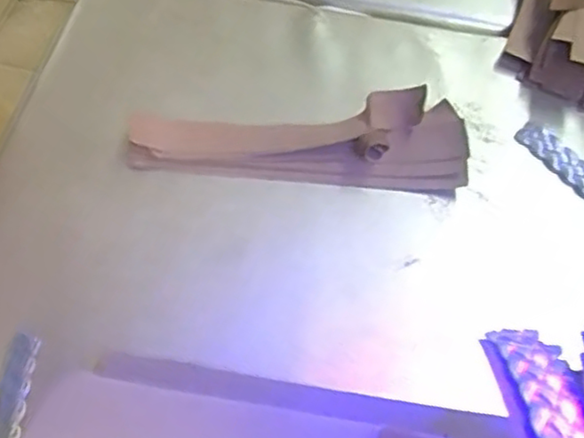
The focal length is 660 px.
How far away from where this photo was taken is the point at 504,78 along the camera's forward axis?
0.359 meters

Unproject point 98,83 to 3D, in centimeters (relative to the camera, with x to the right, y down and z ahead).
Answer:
(-10.4, -7.2, 34.1)

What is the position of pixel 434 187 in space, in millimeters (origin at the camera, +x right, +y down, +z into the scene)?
(66, -15, 323)

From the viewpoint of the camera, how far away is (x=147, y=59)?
1.159 ft

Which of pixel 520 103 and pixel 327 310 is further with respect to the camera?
pixel 520 103

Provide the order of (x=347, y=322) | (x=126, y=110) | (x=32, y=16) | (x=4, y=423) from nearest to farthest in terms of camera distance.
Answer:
(x=4, y=423) < (x=347, y=322) < (x=126, y=110) < (x=32, y=16)

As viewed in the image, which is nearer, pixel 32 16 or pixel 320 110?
pixel 320 110

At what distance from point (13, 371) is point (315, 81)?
20.9 cm

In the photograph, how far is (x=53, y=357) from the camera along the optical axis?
0.272 metres

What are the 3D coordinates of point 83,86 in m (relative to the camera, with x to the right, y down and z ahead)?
(-0.112, -0.071, 0.340)

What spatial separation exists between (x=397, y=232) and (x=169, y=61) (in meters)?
0.155

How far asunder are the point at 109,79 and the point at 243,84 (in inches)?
2.82

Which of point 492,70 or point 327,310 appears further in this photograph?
point 492,70

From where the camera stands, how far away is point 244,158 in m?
0.328

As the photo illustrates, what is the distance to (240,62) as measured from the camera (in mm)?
361

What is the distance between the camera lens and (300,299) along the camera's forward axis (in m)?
0.292

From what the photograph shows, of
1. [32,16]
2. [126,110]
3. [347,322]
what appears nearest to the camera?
[347,322]

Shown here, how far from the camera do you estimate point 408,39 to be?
371 millimetres

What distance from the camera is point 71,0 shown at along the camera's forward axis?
1.252 meters

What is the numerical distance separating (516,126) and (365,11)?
0.113 metres

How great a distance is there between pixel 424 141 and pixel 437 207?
0.034 meters

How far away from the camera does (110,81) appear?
1.121 ft

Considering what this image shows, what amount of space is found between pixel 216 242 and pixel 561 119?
0.187 m
